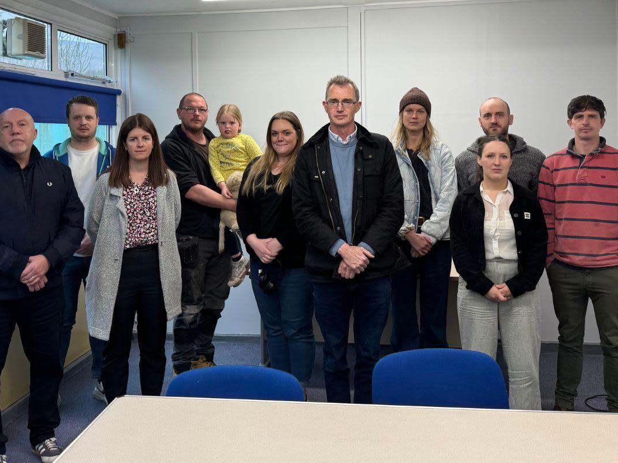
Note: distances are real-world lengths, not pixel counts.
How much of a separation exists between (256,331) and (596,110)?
320 centimetres

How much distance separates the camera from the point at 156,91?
520 cm

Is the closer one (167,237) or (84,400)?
(167,237)

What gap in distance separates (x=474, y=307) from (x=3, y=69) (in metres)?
3.05

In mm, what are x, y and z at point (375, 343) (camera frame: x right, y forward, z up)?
(313, 2945, -531)

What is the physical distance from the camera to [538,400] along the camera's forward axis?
308cm

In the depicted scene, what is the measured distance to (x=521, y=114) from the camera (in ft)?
15.8

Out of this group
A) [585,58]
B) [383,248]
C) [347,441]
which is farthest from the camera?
[585,58]

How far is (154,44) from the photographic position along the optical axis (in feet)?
17.0

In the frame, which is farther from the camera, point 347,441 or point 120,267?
point 120,267

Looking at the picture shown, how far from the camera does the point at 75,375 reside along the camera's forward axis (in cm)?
430

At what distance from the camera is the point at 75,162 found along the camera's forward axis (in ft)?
11.6

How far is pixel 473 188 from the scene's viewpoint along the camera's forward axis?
3012 mm

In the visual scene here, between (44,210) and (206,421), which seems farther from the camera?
(44,210)

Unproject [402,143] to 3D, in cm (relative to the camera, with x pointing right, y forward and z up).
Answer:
(52, 345, 49)

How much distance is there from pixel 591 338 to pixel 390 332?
159cm

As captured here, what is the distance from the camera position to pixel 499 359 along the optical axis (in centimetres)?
464

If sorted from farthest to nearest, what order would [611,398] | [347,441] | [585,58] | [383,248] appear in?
[585,58] → [611,398] → [383,248] → [347,441]

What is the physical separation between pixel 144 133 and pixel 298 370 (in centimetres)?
145

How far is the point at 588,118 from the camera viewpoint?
10.4ft

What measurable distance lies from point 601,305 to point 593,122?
0.93 meters

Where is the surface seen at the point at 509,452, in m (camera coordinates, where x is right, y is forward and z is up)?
(0.48, 1.49, -0.53)

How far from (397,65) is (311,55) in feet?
2.29
